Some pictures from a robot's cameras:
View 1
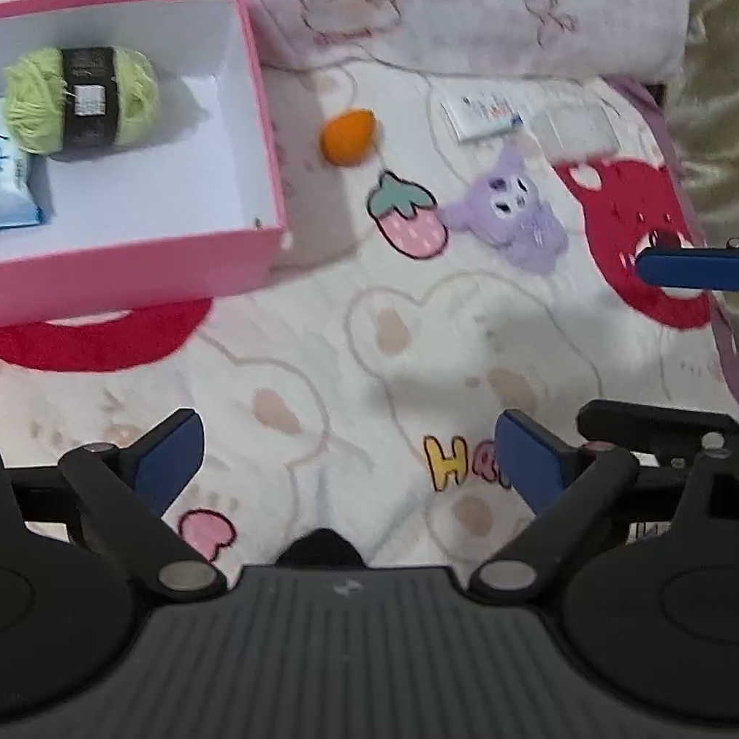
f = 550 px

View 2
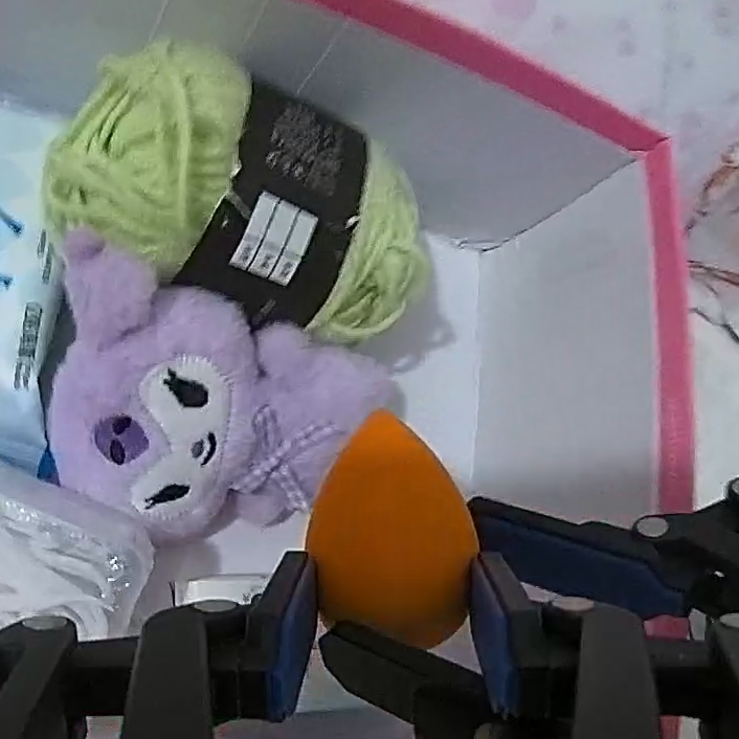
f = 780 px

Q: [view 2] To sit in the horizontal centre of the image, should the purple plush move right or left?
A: right
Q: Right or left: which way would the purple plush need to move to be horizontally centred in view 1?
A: left
